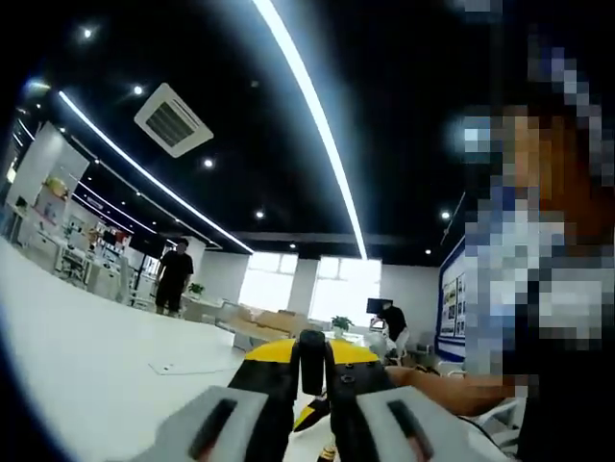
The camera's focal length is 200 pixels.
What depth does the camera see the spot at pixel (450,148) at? 6.0ft.
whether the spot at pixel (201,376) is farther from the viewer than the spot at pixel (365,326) No.
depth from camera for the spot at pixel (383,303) 13.8ft.
